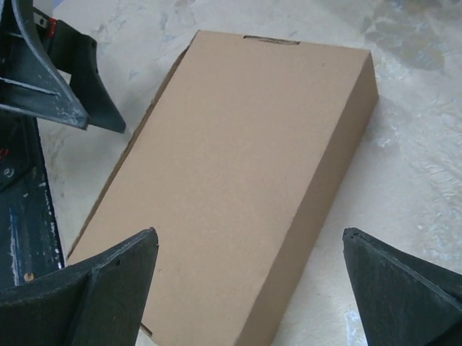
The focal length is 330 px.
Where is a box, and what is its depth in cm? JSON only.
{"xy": [227, 180], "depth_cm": 25.9}
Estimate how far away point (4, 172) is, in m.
0.49
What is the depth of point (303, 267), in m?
0.27
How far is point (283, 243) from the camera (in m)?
0.22
